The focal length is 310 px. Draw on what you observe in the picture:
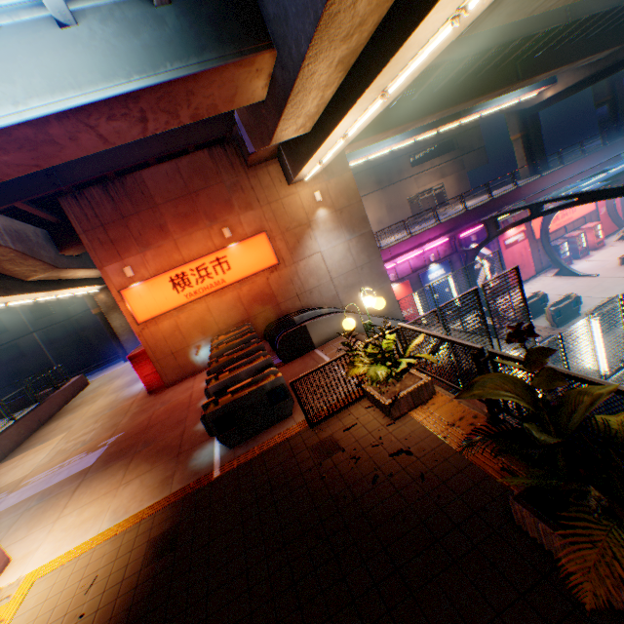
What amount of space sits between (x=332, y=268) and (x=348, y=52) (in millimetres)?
9986

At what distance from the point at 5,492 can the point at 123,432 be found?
382cm

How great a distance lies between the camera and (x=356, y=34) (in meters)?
5.78

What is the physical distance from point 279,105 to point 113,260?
31.4ft

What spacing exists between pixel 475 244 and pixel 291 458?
22.5m

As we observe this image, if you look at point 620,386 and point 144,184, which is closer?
point 620,386

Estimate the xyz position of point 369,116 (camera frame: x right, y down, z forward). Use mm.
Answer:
(1631, -5590, 8922)

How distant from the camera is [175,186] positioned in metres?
13.3

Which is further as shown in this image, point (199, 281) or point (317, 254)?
point (317, 254)

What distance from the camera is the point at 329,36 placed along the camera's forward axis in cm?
549

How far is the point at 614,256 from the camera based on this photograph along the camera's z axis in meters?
22.9

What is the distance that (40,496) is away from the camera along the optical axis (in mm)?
8961

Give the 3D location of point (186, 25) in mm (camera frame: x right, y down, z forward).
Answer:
(-2503, -5718, 6234)

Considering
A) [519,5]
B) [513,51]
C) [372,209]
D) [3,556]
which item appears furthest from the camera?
[372,209]

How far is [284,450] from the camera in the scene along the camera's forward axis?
6469mm

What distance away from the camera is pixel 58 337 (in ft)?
115

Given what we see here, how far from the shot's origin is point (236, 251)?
558 inches

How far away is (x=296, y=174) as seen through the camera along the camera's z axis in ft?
42.5

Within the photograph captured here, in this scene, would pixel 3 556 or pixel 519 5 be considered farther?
pixel 519 5

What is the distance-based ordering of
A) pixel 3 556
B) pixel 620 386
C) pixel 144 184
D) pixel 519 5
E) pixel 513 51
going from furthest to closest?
pixel 513 51 > pixel 144 184 > pixel 519 5 > pixel 3 556 > pixel 620 386

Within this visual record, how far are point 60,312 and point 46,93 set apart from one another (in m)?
38.3

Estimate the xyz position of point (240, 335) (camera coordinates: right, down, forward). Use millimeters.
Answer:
(-2909, 970, 12664)

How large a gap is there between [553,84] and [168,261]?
37796 mm
